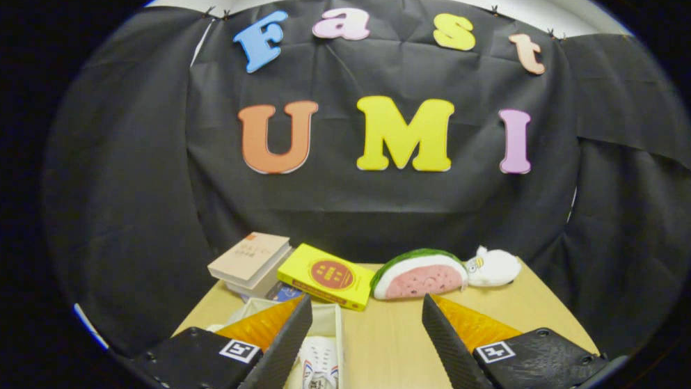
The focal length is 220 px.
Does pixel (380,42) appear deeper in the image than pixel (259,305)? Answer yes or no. Yes.
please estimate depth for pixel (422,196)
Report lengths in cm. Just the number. 78.4
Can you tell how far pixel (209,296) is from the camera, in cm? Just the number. 57.3
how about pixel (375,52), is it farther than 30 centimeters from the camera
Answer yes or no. Yes.
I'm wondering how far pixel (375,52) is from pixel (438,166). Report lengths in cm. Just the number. 55.9
